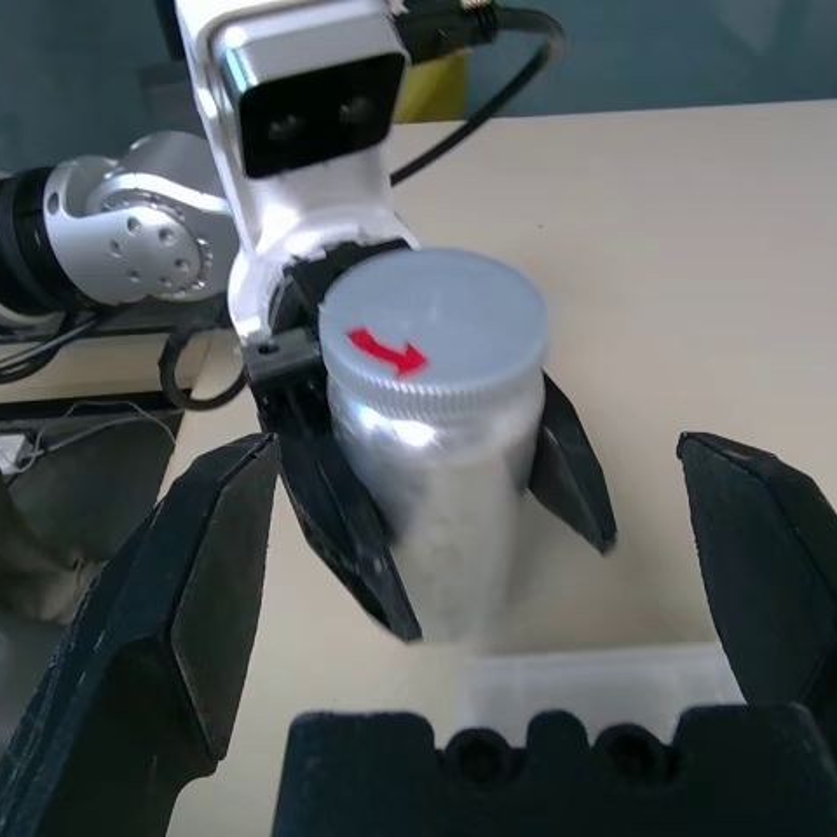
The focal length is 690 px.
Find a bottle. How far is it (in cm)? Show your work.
Pixel: (438, 469)
Edge pixels: (339, 444), (536, 444)
Size in pixels = 536 - 339 = 197 px
Actual size: about 4.8 cm
Distance from the camera = focal length * actual size / size in pixels = 690 * 4.8 / 197 = 16.8 cm
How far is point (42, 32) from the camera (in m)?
1.067
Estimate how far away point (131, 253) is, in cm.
23.7
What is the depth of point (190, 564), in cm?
8.4
